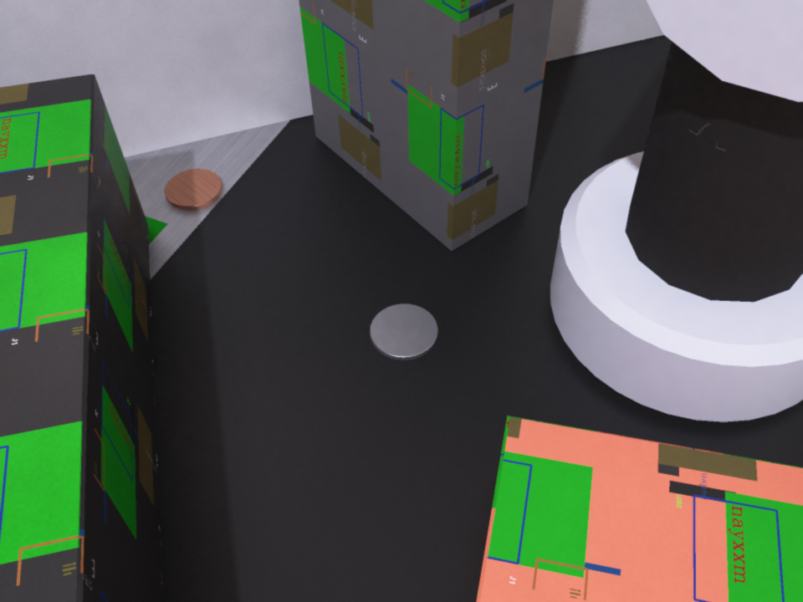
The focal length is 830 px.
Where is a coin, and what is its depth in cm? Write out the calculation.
Pixel: (193, 189)
Opposite edges: (165, 189), (222, 189)
Apparent size = 222 - 165 = 57 px
Real size: about 2.1 cm
Distance from the camera = focal length * real size / apparent size = 830 * 2.1 / 57 = 30.6 cm
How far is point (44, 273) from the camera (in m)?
0.197
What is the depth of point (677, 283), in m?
0.229
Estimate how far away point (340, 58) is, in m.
0.283
